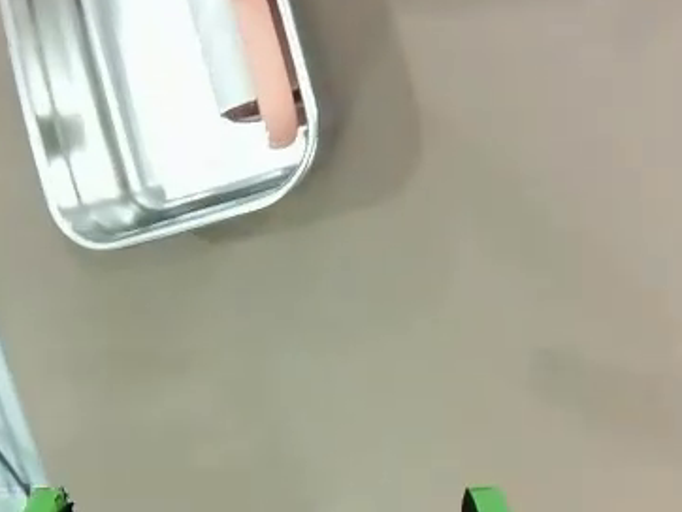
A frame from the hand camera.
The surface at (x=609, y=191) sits 27.0 cm from the camera.
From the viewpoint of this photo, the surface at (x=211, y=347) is 33.1 cm away.
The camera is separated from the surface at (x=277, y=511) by 33.6 cm.
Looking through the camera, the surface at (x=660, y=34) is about 25.3 cm away.
